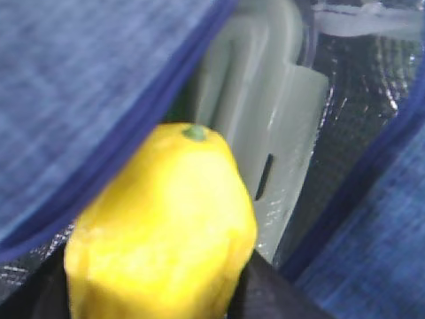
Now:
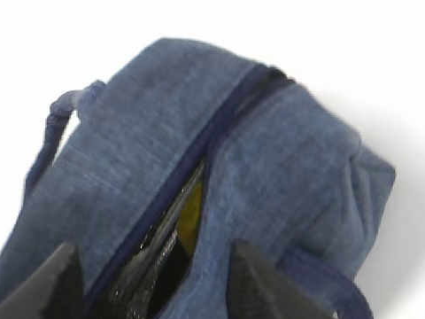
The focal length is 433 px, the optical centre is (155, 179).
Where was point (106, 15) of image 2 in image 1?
out of view
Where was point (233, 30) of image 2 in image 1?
out of view
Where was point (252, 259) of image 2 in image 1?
on the gripper
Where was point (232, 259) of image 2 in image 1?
on the gripper
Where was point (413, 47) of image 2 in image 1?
out of view
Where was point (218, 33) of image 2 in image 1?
out of view
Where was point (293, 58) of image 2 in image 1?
out of view
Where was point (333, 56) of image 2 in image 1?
out of view
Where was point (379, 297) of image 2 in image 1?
out of view
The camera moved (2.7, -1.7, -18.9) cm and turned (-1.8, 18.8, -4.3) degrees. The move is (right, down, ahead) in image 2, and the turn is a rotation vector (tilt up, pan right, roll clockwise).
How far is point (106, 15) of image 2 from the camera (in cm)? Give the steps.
Same point in image 1: out of view, so can't triangulate
Estimated depth: about 46.2 cm
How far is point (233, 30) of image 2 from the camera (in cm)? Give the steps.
Same point in image 1: out of view, so can't triangulate
Estimated depth: about 38.5 cm
